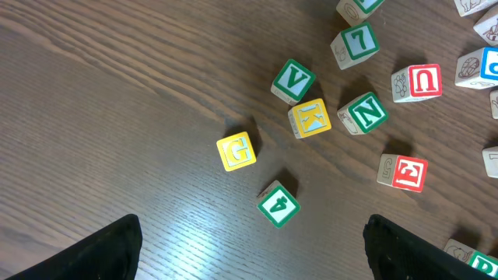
[request] Would pushing the green block at 485,263 to the right, as seen from the camera, move it toward the yellow block at 236,150?
[reply] no
[request] With x increasing to the right across the image, is the x-coordinate of the green-edged block at 278,206 less than that of the green block at 485,263?
[reply] yes
[request] Sweeping a ruler's edge bottom-to-top across the picture, which object does it meet first, the green-edged block at 278,206 or the yellow block at 236,150?
[reply] the green-edged block
[request] Trimming the image upward from its lower edge, which of the green-edged block at 278,206 or the yellow block at 236,150 is the last to be trimmed off?
[reply] the yellow block
